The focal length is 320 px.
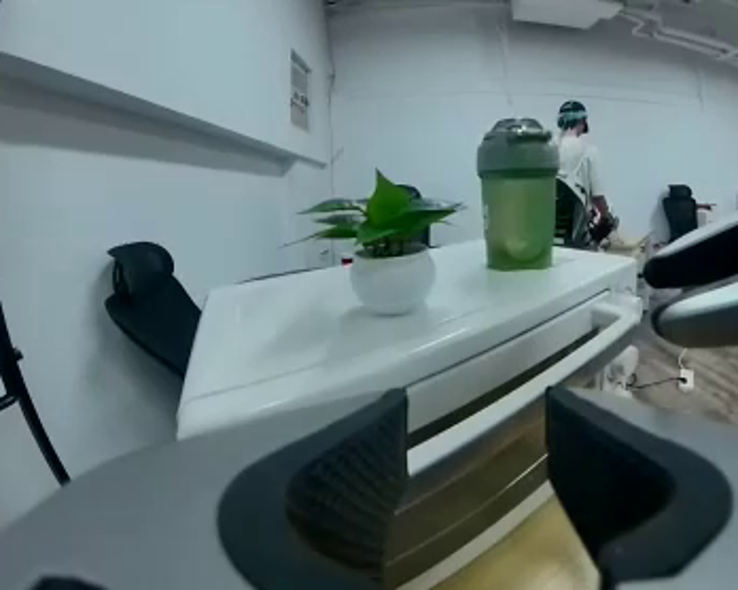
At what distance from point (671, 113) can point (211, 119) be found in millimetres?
4426

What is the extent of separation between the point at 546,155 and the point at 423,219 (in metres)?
0.151

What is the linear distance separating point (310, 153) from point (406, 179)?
0.953 meters

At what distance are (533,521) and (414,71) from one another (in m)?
3.427

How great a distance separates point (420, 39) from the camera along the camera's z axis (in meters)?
2.566

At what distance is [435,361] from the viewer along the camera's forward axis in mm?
190

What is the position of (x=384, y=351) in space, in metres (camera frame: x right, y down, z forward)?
(0.009, 0.033, 0.192)

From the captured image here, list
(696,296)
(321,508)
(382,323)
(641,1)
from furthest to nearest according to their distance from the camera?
(641,1)
(382,323)
(696,296)
(321,508)

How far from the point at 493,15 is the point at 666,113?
2389mm

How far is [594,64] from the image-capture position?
2.246m

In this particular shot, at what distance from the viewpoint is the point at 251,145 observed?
1.834 metres

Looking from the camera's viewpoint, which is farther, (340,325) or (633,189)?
(633,189)

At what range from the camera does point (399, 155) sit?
2953 mm

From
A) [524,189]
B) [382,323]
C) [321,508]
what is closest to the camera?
[321,508]

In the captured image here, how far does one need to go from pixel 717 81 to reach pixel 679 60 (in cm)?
73.3

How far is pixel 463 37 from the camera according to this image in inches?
97.38

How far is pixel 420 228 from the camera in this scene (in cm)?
20.8

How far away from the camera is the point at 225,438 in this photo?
15.2cm

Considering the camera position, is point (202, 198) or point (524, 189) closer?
point (524, 189)

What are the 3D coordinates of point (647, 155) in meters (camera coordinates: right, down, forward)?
(3.041, -1.492, 2.407)

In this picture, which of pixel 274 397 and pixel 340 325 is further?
pixel 340 325

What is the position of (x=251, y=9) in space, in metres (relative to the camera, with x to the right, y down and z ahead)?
(-0.785, -1.502, 1.403)

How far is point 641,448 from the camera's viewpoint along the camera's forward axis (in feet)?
0.151
